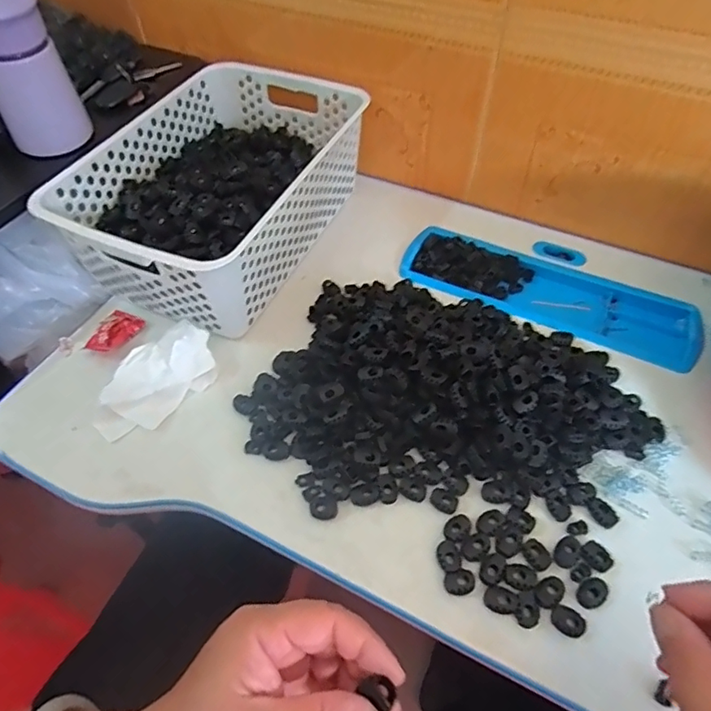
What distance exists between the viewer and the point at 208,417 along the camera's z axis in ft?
1.477

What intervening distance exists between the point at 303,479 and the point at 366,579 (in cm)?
8.8

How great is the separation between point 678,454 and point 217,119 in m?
0.612

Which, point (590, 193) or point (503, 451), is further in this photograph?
point (590, 193)

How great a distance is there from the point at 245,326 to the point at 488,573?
299 mm

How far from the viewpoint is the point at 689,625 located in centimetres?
24.8

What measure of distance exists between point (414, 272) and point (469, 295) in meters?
0.065

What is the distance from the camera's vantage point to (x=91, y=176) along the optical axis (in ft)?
1.645

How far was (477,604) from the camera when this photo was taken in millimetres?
353

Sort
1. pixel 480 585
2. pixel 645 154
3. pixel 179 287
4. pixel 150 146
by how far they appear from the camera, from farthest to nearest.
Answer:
pixel 150 146 → pixel 645 154 → pixel 179 287 → pixel 480 585

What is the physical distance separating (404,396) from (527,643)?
0.190 metres

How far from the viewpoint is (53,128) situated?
0.524 metres

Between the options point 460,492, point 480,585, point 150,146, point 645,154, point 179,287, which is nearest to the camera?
point 480,585

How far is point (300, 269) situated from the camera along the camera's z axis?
0.556 m

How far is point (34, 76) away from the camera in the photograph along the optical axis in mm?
479

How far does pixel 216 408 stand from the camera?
45.6 centimetres

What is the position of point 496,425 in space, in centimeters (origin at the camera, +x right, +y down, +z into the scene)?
(11.1, 5.5, 40.5)

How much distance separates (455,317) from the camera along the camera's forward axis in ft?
1.601

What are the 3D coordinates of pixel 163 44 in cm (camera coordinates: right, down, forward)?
(-25.1, -40.7, 67.6)

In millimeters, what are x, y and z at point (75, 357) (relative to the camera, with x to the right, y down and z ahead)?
(-267, 2, 492)

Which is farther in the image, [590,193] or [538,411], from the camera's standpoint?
[590,193]

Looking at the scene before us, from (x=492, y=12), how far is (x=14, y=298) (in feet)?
1.751

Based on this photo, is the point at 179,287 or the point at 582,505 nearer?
the point at 582,505
